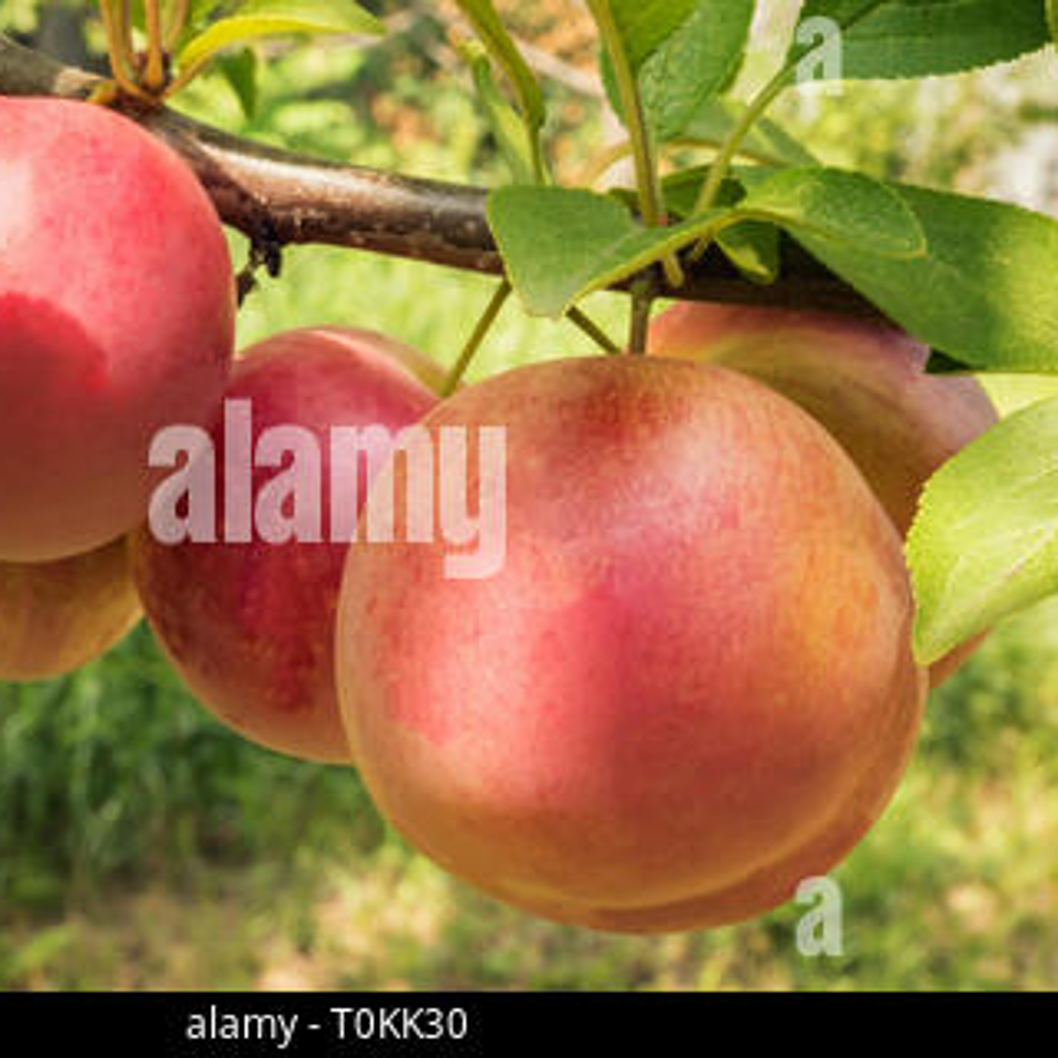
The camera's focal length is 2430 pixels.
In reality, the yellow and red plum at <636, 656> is 5 centimetres wide.
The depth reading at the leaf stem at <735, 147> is 23 centimetres.
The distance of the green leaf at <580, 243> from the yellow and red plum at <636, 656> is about 4 centimetres.
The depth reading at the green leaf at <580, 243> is 20 centimetres.
